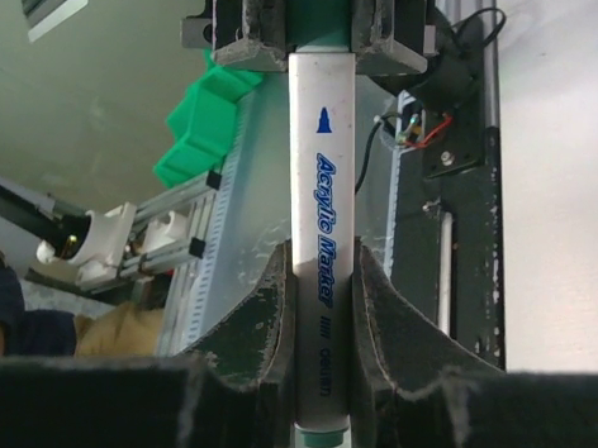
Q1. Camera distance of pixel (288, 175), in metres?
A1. 0.775 m

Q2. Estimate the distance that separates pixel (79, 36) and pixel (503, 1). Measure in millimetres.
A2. 1339 mm

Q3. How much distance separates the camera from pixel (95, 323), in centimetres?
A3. 110.9 cm

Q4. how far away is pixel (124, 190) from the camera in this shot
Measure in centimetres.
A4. 216.3 cm

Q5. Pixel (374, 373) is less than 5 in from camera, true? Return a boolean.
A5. true

